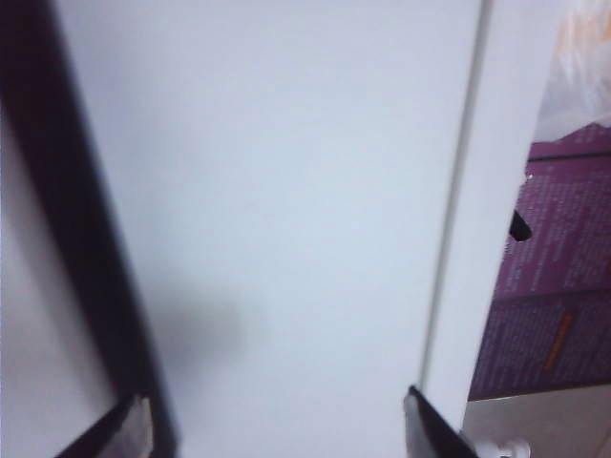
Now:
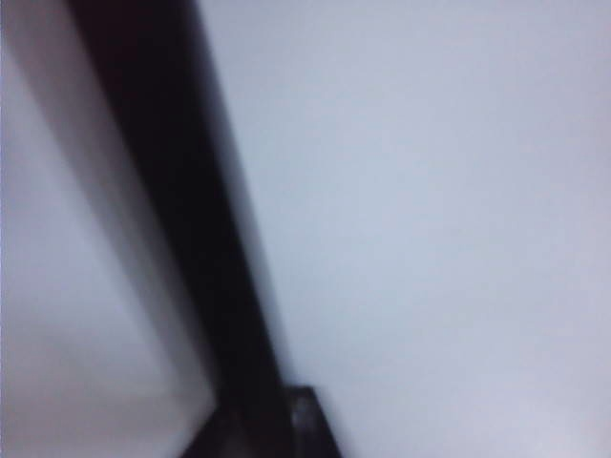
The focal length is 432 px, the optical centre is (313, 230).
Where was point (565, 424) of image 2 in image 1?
[372, 365]
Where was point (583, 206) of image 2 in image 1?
[345, 192]
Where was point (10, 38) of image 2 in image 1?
out of view
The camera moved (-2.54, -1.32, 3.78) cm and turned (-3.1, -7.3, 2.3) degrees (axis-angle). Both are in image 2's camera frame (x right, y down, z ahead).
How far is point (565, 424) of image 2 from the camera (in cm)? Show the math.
Match in image 1: (372, 365)
Lens distortion: small
With the camera's turn undone = (372, 365) rotated by (3.1, 7.3, -2.3) degrees = (433, 339)
Parallax in x = 433 − 565 = -132 px
Pixels from centre = 433 − 313 = 120 px
Depth = (focal length × move right − pixels from centre × move ahead) ÷ parallax = (432 × (-2.54) − 120 × 3.78) ÷ (-132) = (-1097.28 − 453.6) ÷ (-132) = -1550.88 ÷ (-132) = 11.7 cm
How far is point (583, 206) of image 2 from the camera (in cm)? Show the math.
Match in image 1: (345, 192)
Lens distortion: small
With the camera's turn undone = (345, 192) rotated by (3.1, 7.3, -2.3) degrees = (399, 165)
Parallax in x = 399 − 583 = -184 px
Pixels from centre = 399 − 313 = 86 px
Depth = (focal length × move right − pixels from centre × move ahead) ÷ parallax = (432 × (-2.54) − 86 × 3.78) ÷ (-184) = (-1097.28 − 325.08) ÷ (-184) = -1422.36 ÷ (-184) = 7.7 cm
